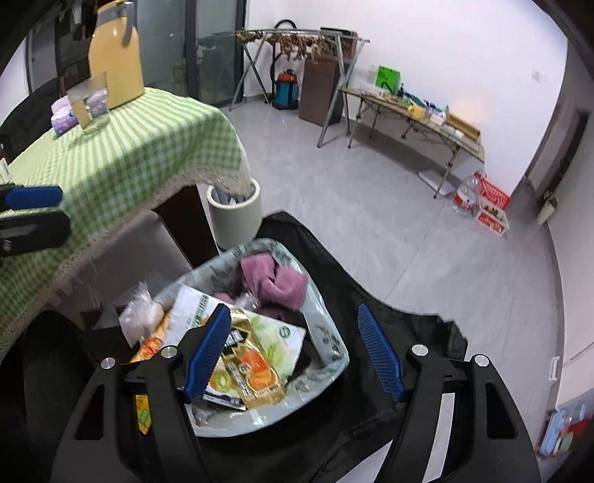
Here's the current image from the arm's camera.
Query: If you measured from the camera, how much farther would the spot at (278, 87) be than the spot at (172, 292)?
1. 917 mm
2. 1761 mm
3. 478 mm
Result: 2.
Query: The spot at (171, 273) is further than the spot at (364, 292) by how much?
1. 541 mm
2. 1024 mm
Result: 1.
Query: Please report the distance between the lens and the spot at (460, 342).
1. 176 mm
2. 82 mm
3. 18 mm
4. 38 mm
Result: 1.
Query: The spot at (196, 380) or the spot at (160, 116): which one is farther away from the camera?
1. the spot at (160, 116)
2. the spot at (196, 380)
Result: 1.
